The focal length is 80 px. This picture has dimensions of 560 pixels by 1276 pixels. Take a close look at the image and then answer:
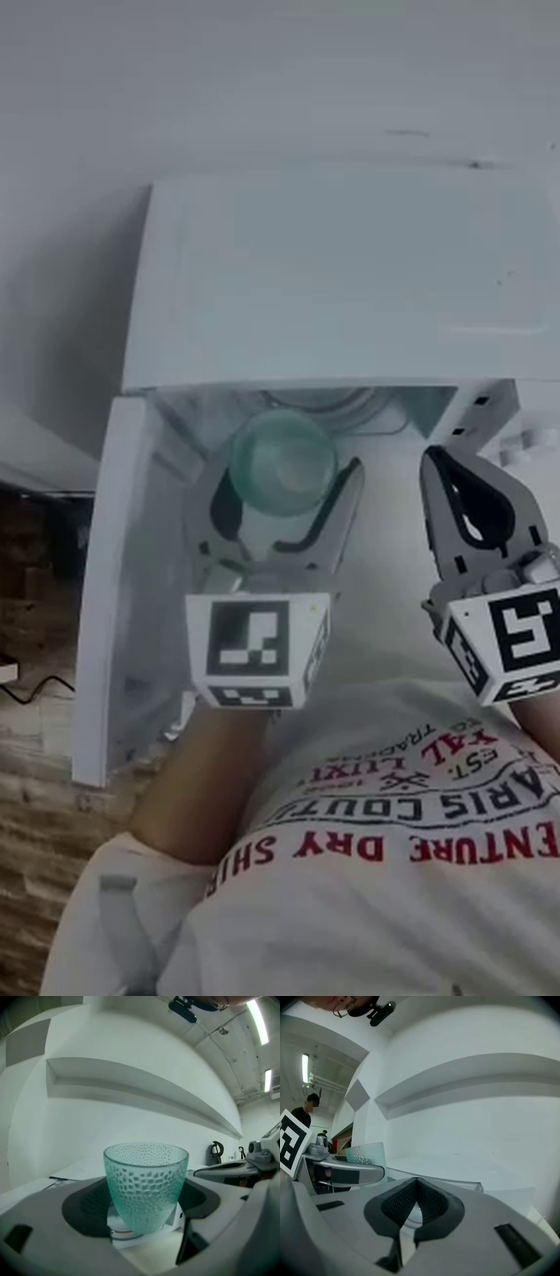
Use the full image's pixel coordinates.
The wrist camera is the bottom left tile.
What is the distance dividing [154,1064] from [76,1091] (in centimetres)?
48.6

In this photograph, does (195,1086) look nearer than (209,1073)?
Yes

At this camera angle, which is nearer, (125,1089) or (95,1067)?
(95,1067)

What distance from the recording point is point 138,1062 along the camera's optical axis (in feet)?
1.19

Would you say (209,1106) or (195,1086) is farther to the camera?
(209,1106)

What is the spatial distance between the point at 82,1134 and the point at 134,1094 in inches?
15.51

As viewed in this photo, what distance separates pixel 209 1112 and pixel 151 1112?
78.0 cm

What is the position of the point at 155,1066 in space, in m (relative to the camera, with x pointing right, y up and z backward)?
(0.087, 0.420, -0.402)

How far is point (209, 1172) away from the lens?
92mm

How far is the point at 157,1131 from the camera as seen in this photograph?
0.55 m

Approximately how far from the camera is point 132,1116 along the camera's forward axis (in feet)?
1.63

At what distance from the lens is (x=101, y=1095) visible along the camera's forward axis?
1.438 feet

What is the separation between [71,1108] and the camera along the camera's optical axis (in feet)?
1.21

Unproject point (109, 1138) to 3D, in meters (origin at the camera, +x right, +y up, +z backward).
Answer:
(-0.165, -0.010, -0.429)

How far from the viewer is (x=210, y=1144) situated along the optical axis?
2.729 ft

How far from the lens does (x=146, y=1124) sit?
525 millimetres

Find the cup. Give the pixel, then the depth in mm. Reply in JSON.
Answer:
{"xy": [146, 1184], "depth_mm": 42}

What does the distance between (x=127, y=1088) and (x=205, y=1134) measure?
3.097ft
